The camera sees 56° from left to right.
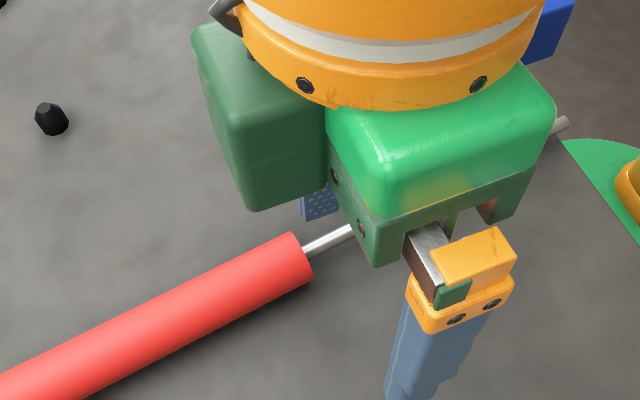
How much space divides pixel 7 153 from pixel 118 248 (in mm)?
95

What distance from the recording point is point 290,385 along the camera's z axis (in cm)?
27.0

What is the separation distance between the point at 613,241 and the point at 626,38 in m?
1.266

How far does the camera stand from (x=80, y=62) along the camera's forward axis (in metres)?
0.371

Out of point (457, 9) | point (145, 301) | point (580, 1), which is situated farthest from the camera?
point (580, 1)

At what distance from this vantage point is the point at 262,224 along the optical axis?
0.311 meters

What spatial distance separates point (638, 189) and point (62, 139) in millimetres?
833

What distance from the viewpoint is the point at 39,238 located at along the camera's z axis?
0.311 metres

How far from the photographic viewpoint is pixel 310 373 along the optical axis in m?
0.272

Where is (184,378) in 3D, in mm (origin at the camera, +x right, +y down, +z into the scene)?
(-62, 81, 273)

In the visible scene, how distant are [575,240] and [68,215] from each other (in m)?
0.263

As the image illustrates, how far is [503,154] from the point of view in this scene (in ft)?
0.381

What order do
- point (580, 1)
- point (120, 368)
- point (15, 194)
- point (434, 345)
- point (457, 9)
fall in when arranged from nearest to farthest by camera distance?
point (457, 9) → point (434, 345) → point (120, 368) → point (15, 194) → point (580, 1)

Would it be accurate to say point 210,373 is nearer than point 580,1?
Yes

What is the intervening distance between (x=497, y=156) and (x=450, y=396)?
0.179m

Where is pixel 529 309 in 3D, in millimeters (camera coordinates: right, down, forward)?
(99, 52, 284)

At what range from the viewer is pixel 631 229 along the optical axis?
0.908 metres

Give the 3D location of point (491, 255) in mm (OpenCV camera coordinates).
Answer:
(37, 12, 128)

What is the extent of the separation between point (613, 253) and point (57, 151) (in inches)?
11.87

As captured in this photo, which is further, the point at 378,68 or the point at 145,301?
the point at 145,301

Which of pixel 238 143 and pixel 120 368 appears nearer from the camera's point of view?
pixel 238 143

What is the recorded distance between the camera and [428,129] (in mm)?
110

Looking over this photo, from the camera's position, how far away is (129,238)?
1.014 ft
